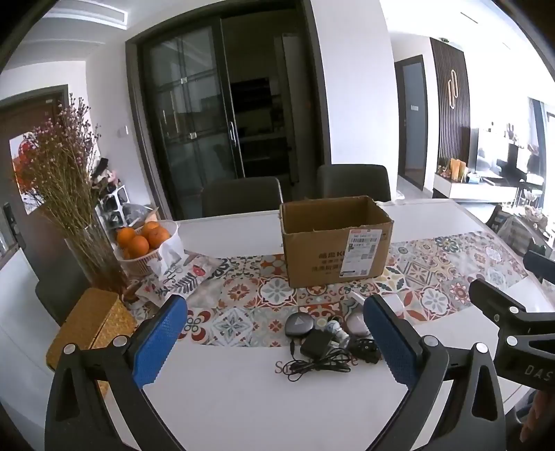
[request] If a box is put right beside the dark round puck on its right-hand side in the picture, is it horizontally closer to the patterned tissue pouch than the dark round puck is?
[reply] no
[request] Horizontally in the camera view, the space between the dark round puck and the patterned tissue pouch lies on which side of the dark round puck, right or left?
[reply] left
